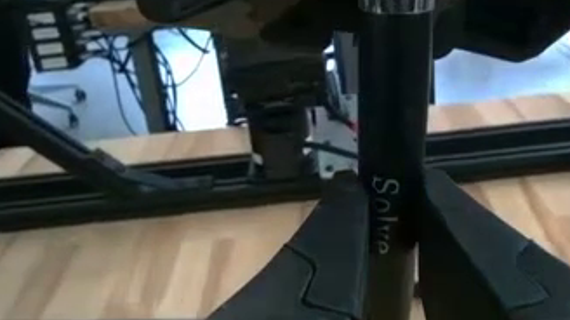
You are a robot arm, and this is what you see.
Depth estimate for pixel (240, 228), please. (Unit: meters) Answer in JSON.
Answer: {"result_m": 0.496}
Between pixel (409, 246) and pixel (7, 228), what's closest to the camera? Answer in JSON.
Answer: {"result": "pixel (409, 246)"}
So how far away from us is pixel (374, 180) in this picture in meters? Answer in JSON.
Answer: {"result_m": 0.101}
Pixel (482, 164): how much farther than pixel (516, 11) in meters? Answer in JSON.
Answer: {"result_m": 0.332}
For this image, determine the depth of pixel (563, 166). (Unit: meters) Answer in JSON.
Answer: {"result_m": 0.497}
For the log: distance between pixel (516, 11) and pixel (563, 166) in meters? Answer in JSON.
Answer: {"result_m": 0.377}
